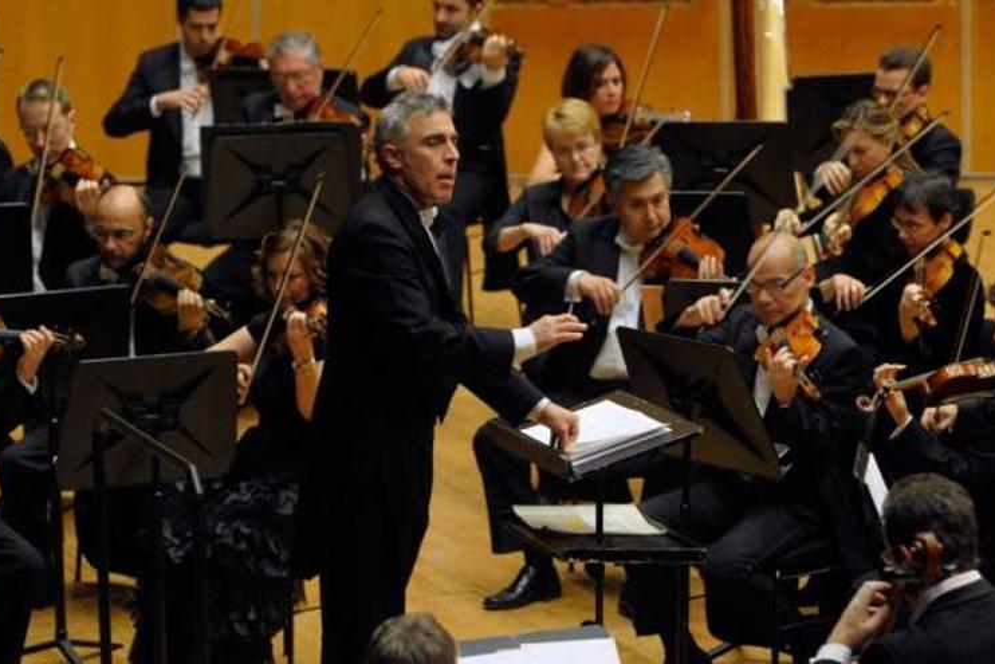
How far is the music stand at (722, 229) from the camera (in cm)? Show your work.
Edges: (671, 194), (744, 271)
Actual size ≈ 31.1 cm
Apparent size = √((744 - 671)² + (271 - 194)²) = 106 px
Focal length ≈ 4300 px
Distance from the camera = focal length · actual size / apparent size = 4300 · 31.1 / 106 = 1261.6 cm
